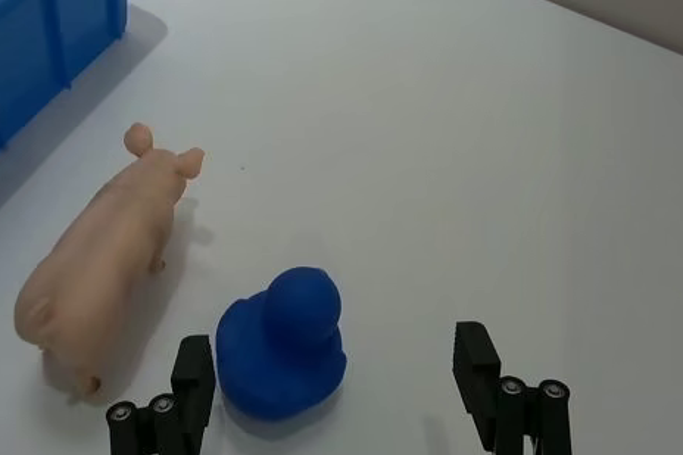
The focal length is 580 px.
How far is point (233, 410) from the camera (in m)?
0.204
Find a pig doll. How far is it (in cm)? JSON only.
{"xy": [106, 258], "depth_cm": 17.6}
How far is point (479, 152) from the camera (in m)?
0.325
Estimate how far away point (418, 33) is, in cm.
38.7
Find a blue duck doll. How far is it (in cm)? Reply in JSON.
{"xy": [280, 340], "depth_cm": 18.5}
